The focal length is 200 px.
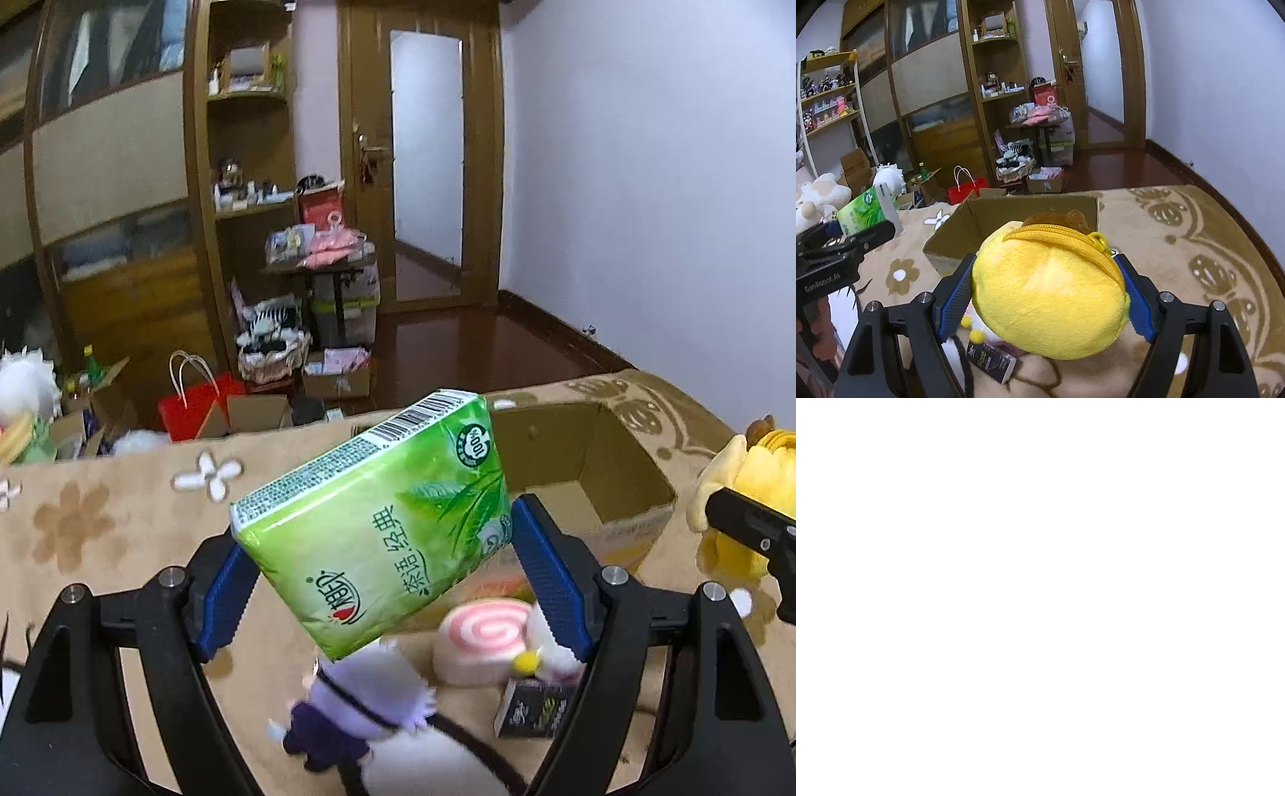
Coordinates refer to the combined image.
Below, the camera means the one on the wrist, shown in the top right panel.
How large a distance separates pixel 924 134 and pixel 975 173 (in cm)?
57.0

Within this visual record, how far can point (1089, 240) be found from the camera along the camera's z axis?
0.09 metres

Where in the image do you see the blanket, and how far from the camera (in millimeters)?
(1193, 248), 286 millimeters

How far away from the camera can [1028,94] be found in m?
1.41

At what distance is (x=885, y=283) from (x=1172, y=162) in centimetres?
200.2

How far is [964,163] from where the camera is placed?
1513 mm

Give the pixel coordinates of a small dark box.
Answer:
[992, 361]

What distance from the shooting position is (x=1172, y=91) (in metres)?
1.23

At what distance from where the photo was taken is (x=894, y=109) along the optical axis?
3.878ft

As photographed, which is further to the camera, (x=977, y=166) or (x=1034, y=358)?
(x=977, y=166)

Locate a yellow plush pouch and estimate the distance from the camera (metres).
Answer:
[1050, 293], 0.078 metres

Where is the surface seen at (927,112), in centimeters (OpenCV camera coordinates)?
(-91.3, -69.9, 131.1)

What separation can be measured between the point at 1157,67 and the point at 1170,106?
411mm

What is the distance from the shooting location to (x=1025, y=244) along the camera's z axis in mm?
90

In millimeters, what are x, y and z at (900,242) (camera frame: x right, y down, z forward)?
(-395, 120, 452)

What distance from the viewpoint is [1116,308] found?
0.07m

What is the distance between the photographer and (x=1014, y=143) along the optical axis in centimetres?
148.4

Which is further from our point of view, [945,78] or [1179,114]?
[1179,114]

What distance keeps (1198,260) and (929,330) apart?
384 millimetres

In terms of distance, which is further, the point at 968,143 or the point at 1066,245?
the point at 968,143
